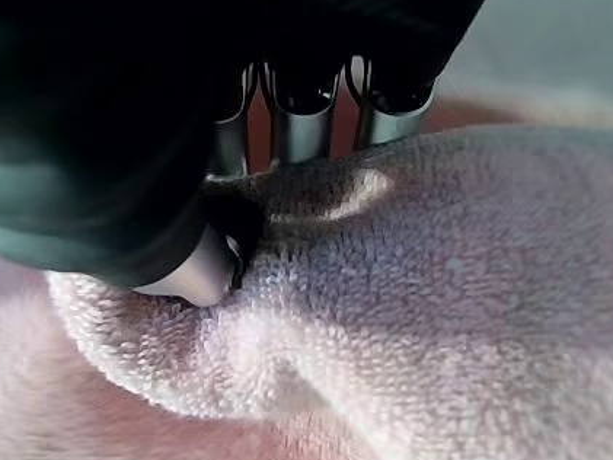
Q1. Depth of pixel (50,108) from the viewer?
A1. Its depth is about 5.8 centimetres.

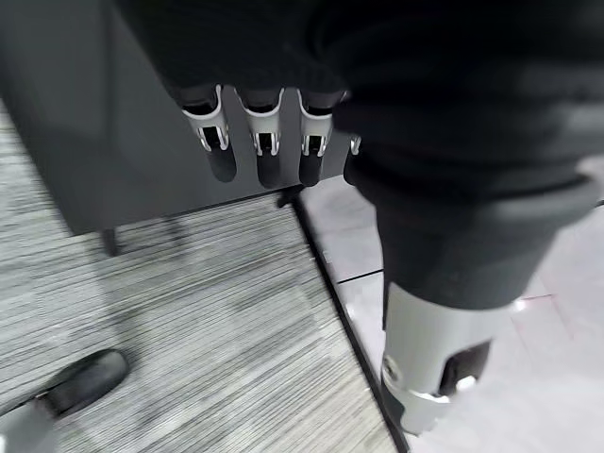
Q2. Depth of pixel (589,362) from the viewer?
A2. Its depth is about 39.8 centimetres.

